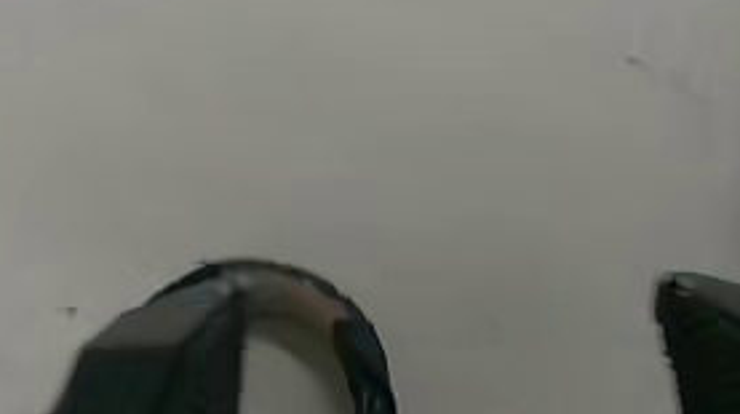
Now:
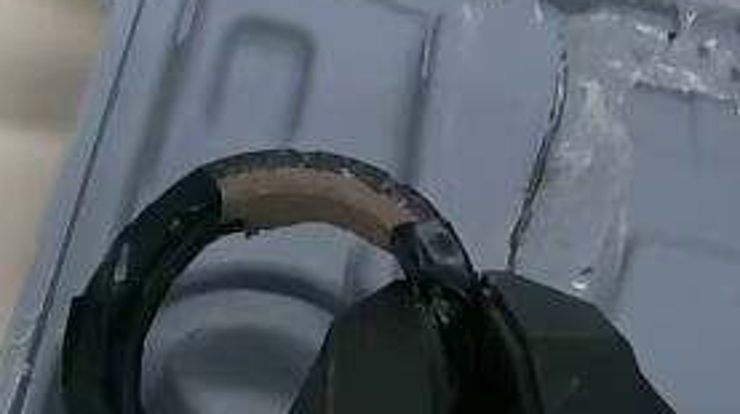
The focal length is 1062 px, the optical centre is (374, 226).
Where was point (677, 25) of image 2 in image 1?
out of view
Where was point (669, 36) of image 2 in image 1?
out of view
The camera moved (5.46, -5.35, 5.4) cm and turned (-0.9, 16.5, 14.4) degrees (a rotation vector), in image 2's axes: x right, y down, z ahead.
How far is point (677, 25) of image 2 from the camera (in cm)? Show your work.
Same point in image 1: out of view, so can't triangulate
Depth ≈ 16.5 cm
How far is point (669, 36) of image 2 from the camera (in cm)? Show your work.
Same point in image 1: out of view, so can't triangulate
Depth ≈ 16.4 cm
